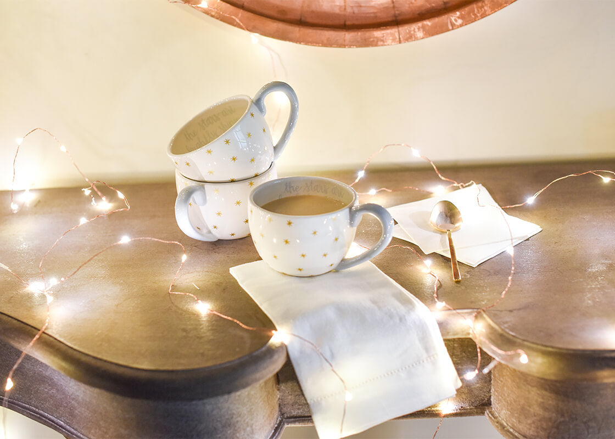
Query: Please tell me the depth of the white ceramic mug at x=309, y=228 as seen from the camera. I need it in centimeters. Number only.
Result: 57.9
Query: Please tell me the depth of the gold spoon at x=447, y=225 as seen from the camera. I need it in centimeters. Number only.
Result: 70.4
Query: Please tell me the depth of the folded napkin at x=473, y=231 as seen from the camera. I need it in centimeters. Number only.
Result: 69.8
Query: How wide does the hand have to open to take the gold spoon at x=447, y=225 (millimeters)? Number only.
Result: 28
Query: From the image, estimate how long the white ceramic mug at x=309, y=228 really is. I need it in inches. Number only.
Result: 5.1
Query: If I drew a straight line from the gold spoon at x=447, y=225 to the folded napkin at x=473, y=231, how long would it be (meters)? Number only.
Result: 0.026
